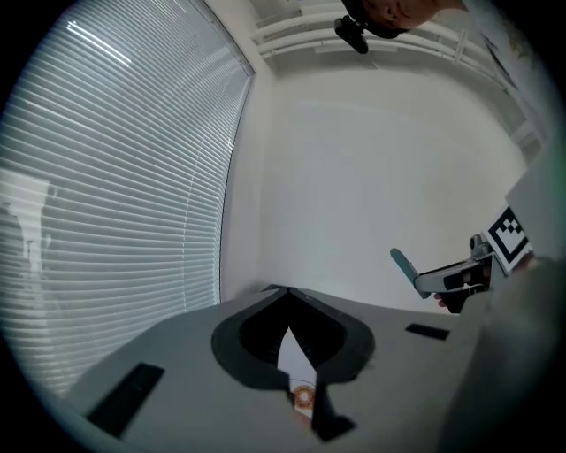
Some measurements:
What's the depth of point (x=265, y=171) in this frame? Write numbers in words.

Thirty-three inches

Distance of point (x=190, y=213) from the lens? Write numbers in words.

Seventeen inches

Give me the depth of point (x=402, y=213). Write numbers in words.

Twenty-two inches

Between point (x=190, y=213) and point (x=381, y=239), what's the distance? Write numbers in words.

Thirty-three inches

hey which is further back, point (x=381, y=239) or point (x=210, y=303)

Point (x=381, y=239)

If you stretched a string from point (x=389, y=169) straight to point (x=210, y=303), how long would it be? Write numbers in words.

Forty-four inches

